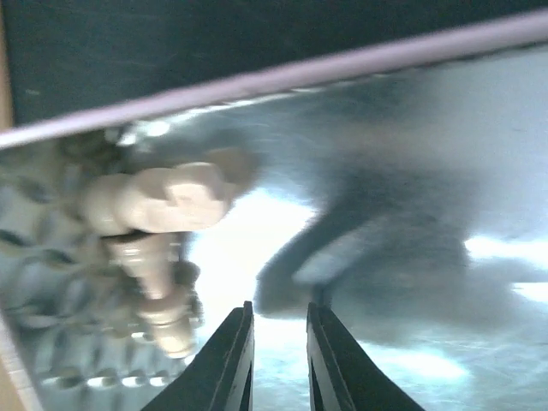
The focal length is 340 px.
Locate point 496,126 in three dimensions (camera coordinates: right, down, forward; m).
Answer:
(0.048, -0.017, 0.070)

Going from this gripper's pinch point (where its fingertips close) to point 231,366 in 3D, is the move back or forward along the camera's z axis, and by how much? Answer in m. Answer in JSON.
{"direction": "back", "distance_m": 0.034}

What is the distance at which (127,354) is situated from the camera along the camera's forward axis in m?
0.093

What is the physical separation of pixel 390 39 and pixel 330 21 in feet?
0.045

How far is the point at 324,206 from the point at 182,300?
5.0 cm

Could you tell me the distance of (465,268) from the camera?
0.269ft

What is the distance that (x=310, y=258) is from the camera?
0.303 ft

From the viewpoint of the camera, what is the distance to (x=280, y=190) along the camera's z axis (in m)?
0.088

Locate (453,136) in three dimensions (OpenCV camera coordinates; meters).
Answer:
(0.040, -0.015, 0.073)

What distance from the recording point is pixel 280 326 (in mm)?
103

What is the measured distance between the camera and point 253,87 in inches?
3.22

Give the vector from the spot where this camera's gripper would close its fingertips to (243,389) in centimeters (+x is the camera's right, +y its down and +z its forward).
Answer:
(-0.9, 0.9, -1.8)

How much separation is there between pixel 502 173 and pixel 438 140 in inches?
0.61

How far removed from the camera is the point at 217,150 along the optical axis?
8.9cm

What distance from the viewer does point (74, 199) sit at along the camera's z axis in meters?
0.080

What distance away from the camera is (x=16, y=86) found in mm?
102

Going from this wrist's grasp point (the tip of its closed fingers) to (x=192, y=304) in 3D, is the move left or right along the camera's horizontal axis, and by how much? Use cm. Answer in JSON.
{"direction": "left", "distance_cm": 2.7}

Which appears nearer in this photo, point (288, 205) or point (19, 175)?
point (19, 175)

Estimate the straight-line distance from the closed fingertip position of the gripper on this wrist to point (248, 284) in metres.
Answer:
0.015

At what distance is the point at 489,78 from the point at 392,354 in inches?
2.97

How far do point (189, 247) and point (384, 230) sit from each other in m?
0.056

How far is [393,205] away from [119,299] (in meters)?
0.077

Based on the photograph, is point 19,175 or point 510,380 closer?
point 19,175

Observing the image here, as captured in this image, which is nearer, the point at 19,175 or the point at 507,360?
the point at 19,175

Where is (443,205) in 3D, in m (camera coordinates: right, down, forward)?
(0.041, 0.000, 0.078)
